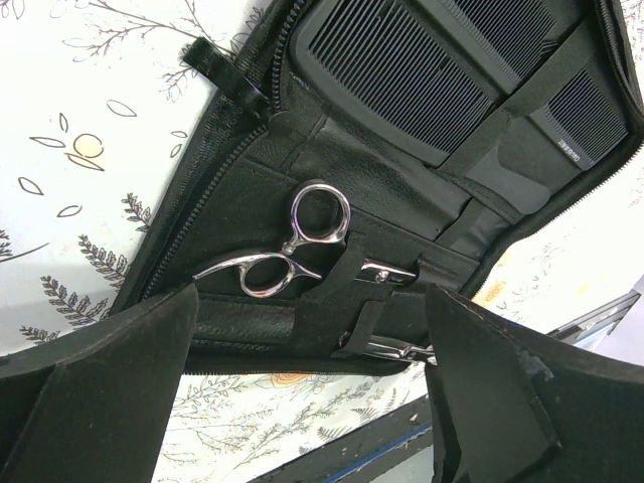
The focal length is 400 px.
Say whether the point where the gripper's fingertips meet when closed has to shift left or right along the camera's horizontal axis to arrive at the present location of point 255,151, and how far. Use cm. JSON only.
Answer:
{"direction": "left", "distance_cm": 1.8}

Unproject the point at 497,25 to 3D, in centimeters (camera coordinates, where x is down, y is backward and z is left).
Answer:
(-7.5, -13.4, -6.3)

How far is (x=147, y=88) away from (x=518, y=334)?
0.119 meters

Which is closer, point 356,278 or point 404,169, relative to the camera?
point 404,169

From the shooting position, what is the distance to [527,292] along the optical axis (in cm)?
36.9

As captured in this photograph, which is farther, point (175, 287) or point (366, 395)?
point (366, 395)

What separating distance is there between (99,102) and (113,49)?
0.57 inches

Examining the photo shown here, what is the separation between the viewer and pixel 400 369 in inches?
10.83

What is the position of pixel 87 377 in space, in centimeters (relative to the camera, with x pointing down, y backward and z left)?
(2.7, -7.9, 4.6)

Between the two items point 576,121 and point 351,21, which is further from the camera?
point 576,121

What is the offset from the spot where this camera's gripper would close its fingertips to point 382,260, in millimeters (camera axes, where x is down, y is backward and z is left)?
(-10, -54, -37)

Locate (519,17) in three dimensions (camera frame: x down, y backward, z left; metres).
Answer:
(-0.078, -0.134, -0.071)

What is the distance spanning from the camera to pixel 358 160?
0.511 feet

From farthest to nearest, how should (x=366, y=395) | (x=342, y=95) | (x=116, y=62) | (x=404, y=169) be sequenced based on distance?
1. (x=366, y=395)
2. (x=404, y=169)
3. (x=342, y=95)
4. (x=116, y=62)

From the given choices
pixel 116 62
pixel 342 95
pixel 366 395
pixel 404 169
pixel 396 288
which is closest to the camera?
pixel 116 62

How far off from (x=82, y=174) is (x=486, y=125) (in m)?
0.155

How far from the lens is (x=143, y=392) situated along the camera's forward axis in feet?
0.346

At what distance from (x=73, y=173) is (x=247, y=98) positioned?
5.5cm

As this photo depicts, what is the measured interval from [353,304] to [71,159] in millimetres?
144

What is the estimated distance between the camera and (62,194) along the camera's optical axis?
0.378 ft

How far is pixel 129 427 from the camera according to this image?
9.8cm

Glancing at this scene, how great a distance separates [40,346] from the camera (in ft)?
0.281

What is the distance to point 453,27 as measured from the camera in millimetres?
128

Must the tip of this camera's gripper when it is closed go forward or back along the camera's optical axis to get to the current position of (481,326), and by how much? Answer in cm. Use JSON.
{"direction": "back", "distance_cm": 4.8}

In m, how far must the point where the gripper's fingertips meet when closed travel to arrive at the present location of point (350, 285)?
0.052

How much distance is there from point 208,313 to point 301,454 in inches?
7.65

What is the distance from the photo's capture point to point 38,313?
5.13 inches
